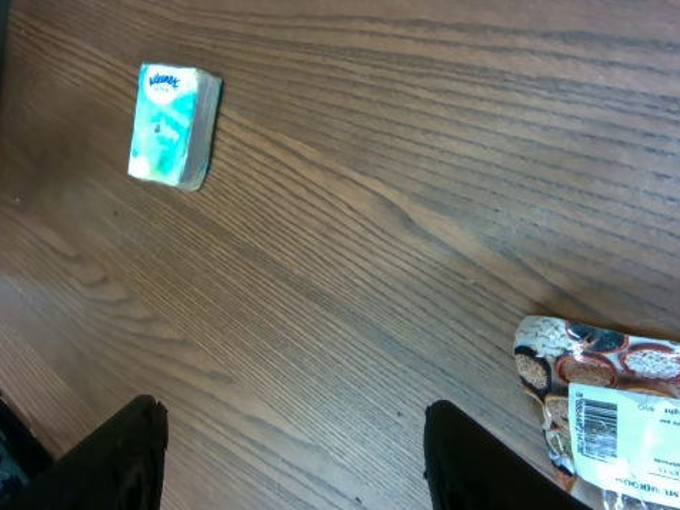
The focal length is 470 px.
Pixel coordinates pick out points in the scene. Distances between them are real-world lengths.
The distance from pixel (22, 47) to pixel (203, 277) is 28.6 centimetres.
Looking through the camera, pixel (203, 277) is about 32.0 centimetres away.
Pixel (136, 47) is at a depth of 33.0 centimetres.
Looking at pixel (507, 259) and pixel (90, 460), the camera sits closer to pixel (90, 460).
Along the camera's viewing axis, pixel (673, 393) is 18.4 centimetres out.
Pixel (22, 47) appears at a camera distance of 39.2 centimetres.
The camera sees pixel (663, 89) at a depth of 20.4 centimetres.
